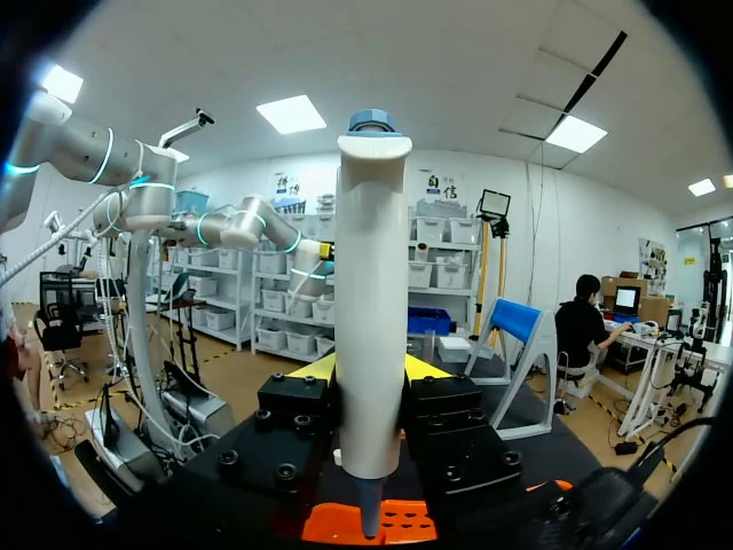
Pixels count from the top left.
depth from camera for the pipette seen at (371, 285) Answer: Approx. 0.08 m
please estimate depth for the point at (361, 210) Answer: Approx. 0.08 m
Next: depth of the point at (241, 157) minus depth of the point at (502, 342). Answer: Approx. 0.87 m
